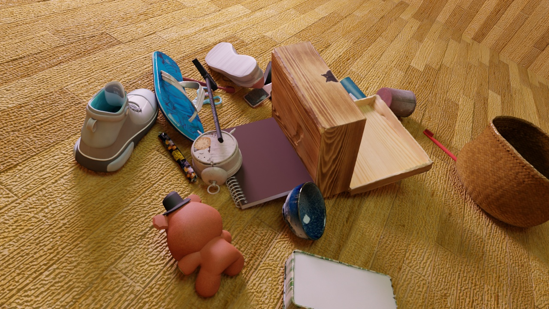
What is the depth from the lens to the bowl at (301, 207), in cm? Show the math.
Edge pixels: (309, 181), (309, 239)
Actual size across the line of sight ≈ 11.5 cm
Apparent size = 239 - 181 = 58 px
Focal length ≈ 390 px
Depth = focal length · actual size / apparent size = 390 · 11.5 / 58 = 77.3 cm
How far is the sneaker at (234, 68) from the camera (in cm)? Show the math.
Edge pixels: (209, 50), (263, 85)
Actual size across the line of sight ≈ 17.8 cm
Apparent size = √((263 - 209)² + (85 - 50)²) = 64 px
Depth = focal length · actual size / apparent size = 390 · 17.8 / 64 = 108.5 cm
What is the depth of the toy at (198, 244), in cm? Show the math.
Edge pixels: (163, 198), (218, 290)
Actual size across the line of sight ≈ 17.4 cm
Apparent size = √((218 - 163)² + (290 - 198)²) = 107 px
Depth = focal length · actual size / apparent size = 390 · 17.4 / 107 = 63.4 cm
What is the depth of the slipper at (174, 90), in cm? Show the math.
Edge pixels: (154, 51), (194, 140)
Actual size across the line of sight ≈ 22.3 cm
Apparent size = √((194 - 154)² + (140 - 51)²) = 98 px
Depth = focal length · actual size / apparent size = 390 · 22.3 / 98 = 88.7 cm
